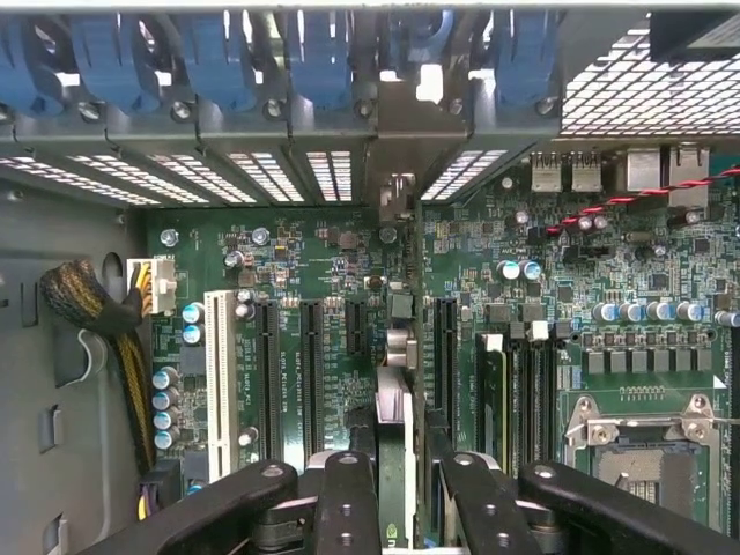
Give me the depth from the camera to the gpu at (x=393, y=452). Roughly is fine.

13 cm

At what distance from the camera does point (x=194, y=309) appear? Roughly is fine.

20 cm

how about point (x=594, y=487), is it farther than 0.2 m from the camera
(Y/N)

N

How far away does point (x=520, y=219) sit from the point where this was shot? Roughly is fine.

20 cm

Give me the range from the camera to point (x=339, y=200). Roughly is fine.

20 cm

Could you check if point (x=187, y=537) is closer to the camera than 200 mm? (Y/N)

Y

